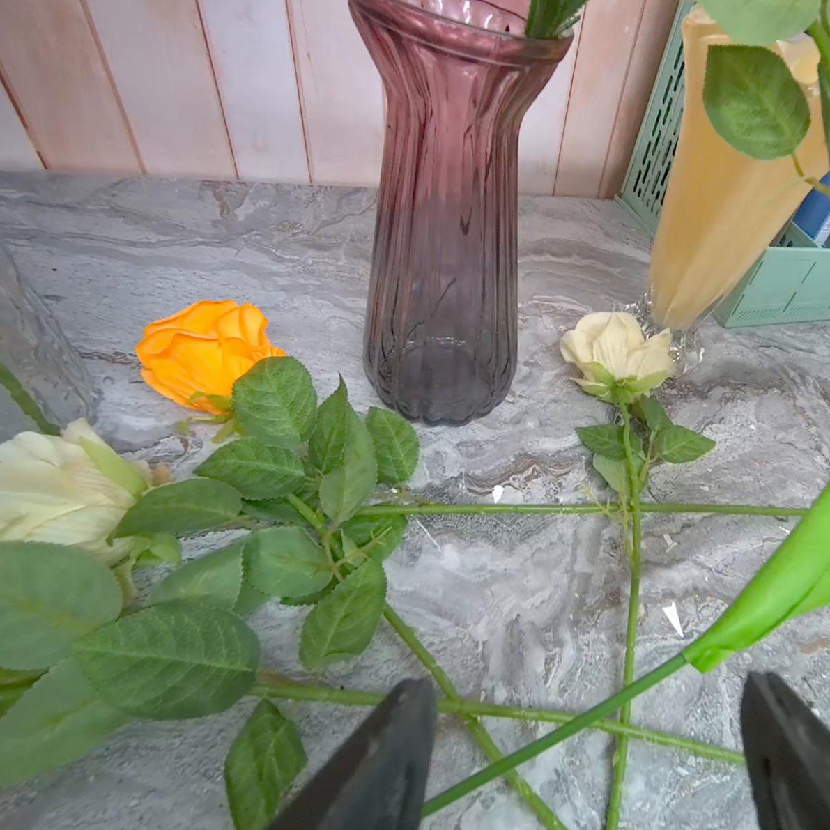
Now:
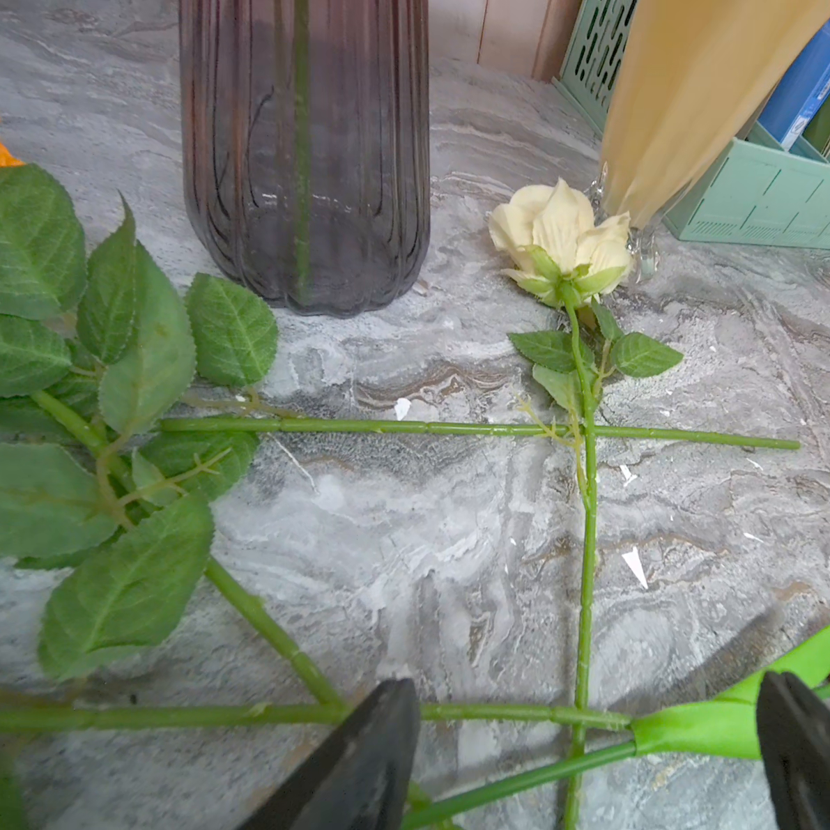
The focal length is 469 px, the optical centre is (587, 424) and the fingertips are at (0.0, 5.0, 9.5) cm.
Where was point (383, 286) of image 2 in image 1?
[485, 400]
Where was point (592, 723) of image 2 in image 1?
[631, 735]
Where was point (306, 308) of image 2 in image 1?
[434, 422]
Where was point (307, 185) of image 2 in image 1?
[438, 332]
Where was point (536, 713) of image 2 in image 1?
[589, 723]
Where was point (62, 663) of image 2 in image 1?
[312, 661]
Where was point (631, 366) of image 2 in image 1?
[671, 454]
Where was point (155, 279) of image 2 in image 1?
[354, 421]
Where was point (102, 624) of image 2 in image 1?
[331, 639]
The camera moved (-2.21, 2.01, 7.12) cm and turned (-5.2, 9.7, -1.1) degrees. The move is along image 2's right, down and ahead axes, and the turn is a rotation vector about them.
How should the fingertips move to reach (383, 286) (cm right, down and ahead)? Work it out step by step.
Match in image 1: (485, 400)
Lens distortion: small, but non-square pixels can throw off triangulation
Depth ~ 23.0 cm
Right of the camera ~ -10.0 cm
Down from the camera ~ -6.3 cm
From the fingertips = (right, down, depth) - fingertips = (-10.0, -6.3, 23.0) - (0.0, 5.0, 9.5) = (-10.0, -11.3, 13.5) cm
Between the fingers? no
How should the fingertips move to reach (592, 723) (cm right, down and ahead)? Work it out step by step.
Match in image 1: (631, 735)
Lens distortion: small
Without the rotation = (631, 735) rotated by (5.2, -9.7, 1.1) degrees = (546, 677)
Shift in x = 546 - 592 = -46 px
Pixels from centre = 546 - 587 = -41 px
Depth = (focal length * move right - pixels from centre * move ahead) / shift = (469 * (-2.21) - (-41) * 7.12) / (-46) = (-1036.49 - (-291.92)) / (-46) = -744.57 / (-46) = 16.2 cm
Right of the camera ~ 0.2 cm
Down from the camera ~ 9.6 cm
From the fingertips = (right, down, depth) - fingertips = (0.2, 9.6, 16.2) - (0.0, 5.0, 9.5) = (0.2, 4.6, 6.7) cm
Between the fingers? no
